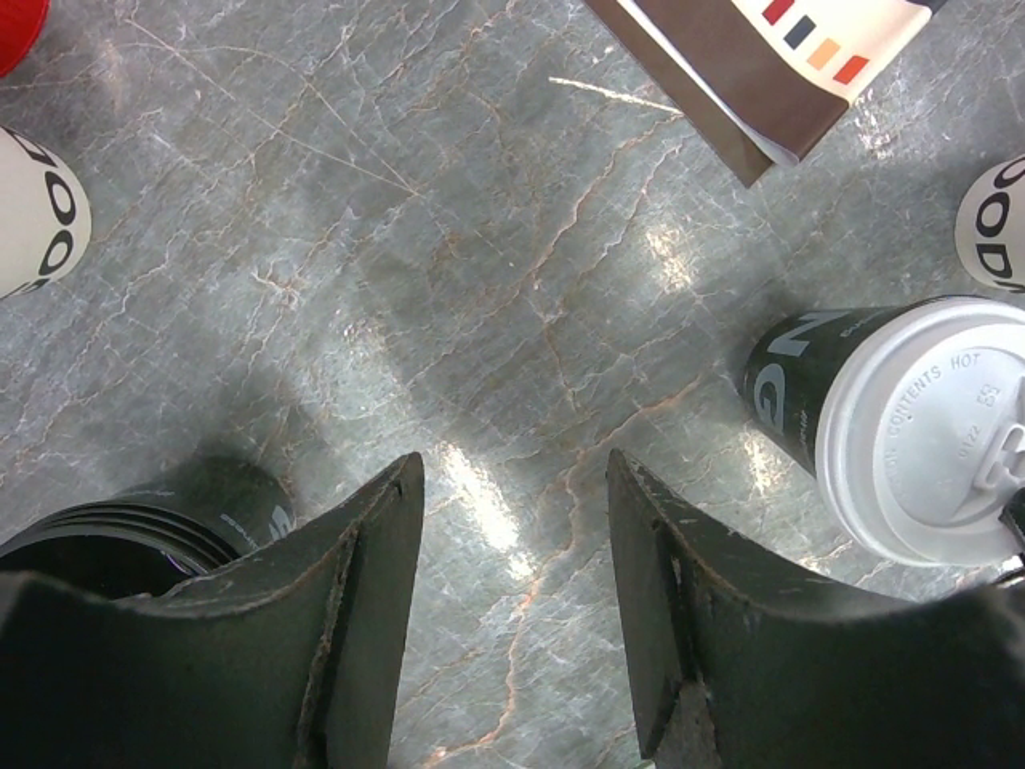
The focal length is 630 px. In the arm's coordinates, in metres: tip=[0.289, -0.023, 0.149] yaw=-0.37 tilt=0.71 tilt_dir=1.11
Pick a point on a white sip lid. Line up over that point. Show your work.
White sip lid: at (920, 444)
Spot straight below the gripper: (495, 376)
Offset right in the image: about 0.130 m
Offset up in the image: about -0.009 m
Image right, in the arm's axes = (cos(yaw), sin(yaw)) = (cos(-0.37), sin(-0.37)) = (0.932, -0.362)
Image up, in the arm's axes = (-sin(yaw), cos(yaw)) = (0.362, 0.932)
Move = offset right * image right + offset up * image up = 0.130 * (0.932, -0.362) + (-0.009) * (0.362, 0.932) = (0.118, -0.055) m
Target = tip + move = (0.289, -0.023) + (0.118, -0.055) = (0.407, -0.078) m
Length of the move = sqrt(0.118^2 + (-0.055)^2) = 0.130 m
Already lined up (within 0.02 m)? 0.130 >= 0.02, so no
